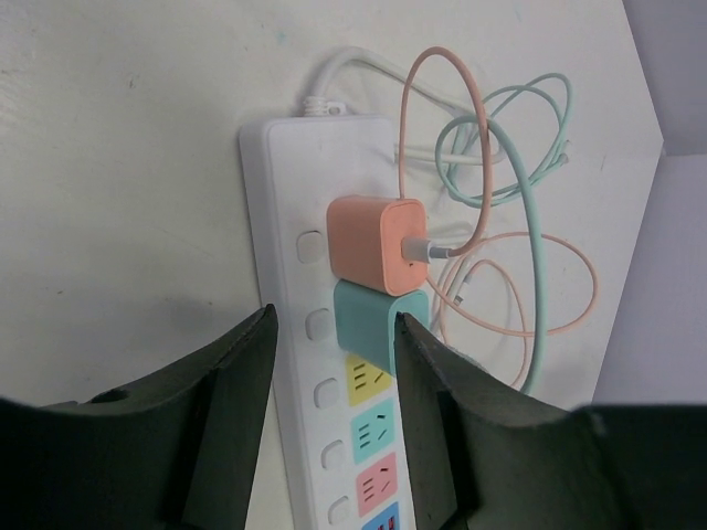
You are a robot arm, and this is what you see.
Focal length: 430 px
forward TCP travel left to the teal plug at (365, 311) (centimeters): 3.5
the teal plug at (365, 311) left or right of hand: right
